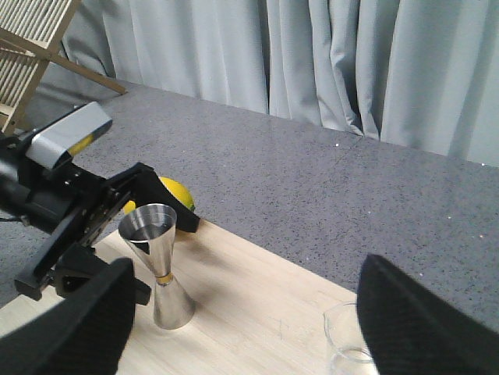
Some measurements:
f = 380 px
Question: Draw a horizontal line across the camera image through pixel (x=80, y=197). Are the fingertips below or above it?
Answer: below

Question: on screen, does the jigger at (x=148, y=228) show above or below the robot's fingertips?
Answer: above

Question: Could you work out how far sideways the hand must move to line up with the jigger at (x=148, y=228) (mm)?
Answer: left 85 millimeters

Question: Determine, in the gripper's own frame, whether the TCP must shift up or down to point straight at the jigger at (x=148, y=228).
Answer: down

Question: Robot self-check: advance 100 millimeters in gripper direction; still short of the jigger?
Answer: yes

